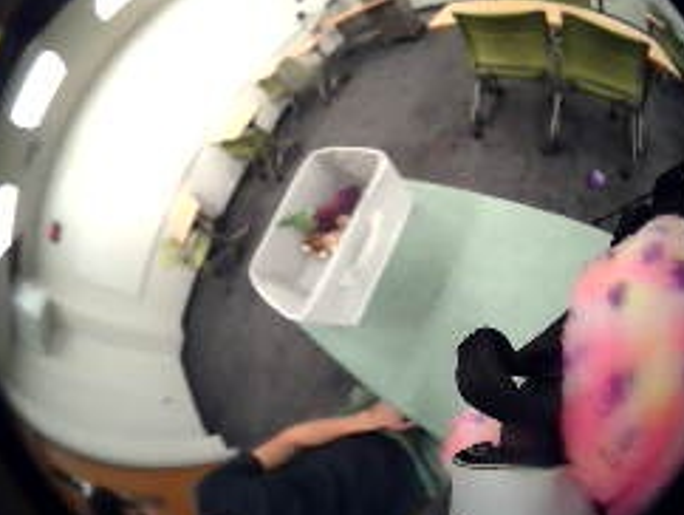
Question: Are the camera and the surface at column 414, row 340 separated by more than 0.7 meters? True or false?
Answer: False.

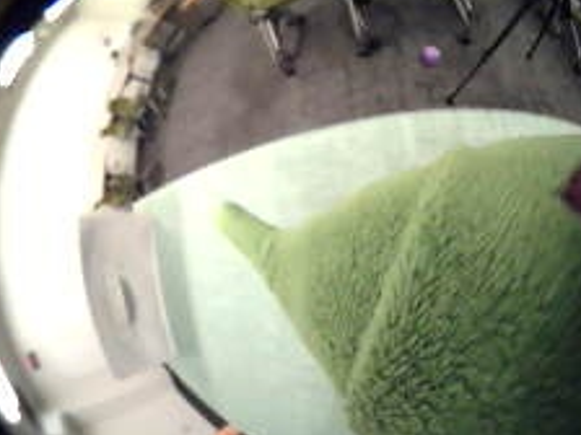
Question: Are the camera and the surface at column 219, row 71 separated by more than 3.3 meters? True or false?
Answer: False.

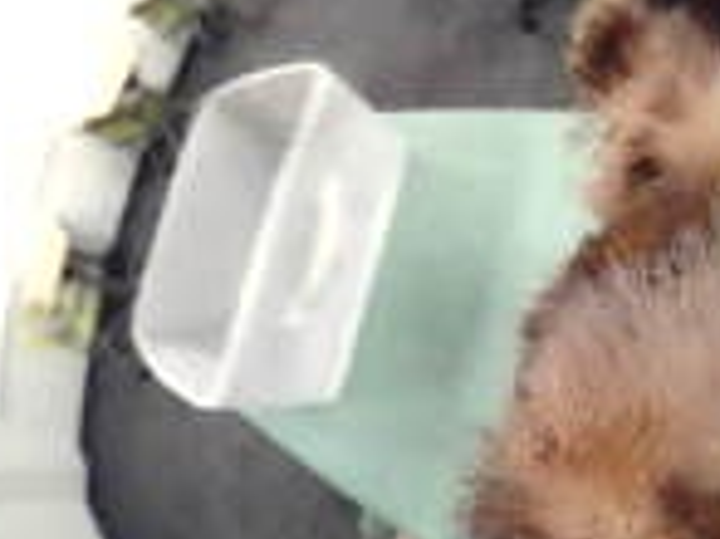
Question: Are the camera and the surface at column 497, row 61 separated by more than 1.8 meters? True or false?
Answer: False.

